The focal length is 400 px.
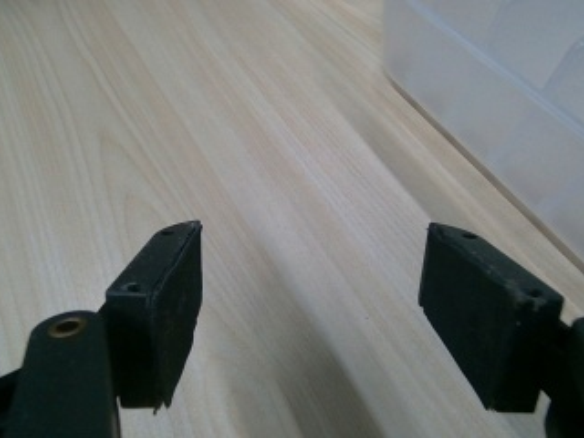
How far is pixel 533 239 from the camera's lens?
6.01 inches

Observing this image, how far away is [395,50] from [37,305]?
0.180 m

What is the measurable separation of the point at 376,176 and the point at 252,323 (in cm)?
8.0

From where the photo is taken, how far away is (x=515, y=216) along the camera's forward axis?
0.158 m

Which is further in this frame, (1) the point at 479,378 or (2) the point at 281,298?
(2) the point at 281,298

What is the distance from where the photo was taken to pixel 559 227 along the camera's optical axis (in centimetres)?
14.1

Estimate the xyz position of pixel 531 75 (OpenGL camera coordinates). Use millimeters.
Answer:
(73, 44, -124)

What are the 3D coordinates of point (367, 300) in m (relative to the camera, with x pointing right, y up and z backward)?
(0.027, -0.029, -0.144)

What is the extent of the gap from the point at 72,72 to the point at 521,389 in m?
0.244

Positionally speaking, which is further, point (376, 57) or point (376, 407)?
point (376, 57)

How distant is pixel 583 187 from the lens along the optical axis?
4.79 inches

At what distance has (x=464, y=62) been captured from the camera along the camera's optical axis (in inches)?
5.37

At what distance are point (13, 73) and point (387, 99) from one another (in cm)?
20.7

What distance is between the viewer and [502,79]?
4.93 inches

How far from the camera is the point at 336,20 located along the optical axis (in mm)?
221

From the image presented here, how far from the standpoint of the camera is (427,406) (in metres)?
0.127

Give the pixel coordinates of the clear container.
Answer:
(546, 110)

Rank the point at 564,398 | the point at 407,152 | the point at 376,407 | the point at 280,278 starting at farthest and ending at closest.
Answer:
the point at 407,152 > the point at 280,278 > the point at 376,407 > the point at 564,398
